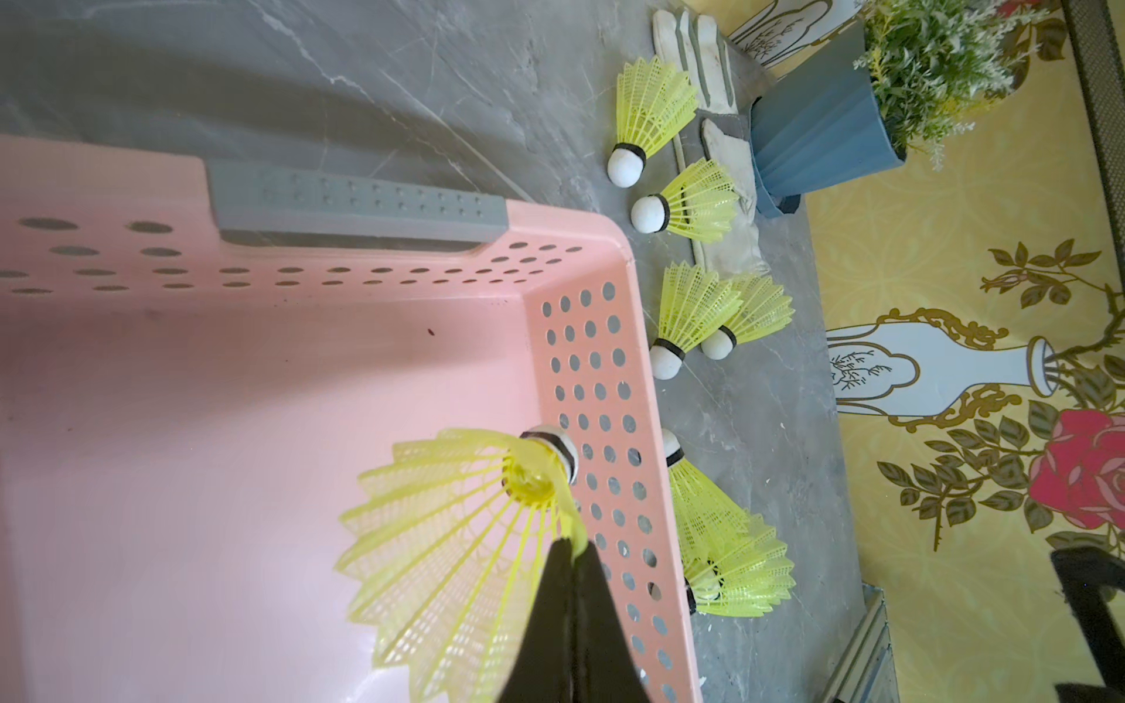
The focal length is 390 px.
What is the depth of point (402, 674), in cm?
17.4
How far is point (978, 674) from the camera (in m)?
0.517
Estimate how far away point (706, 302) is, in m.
0.287
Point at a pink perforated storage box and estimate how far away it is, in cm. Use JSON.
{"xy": [217, 374], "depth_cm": 14.5}
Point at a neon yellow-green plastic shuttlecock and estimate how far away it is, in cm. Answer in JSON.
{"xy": [689, 208], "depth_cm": 30.9}
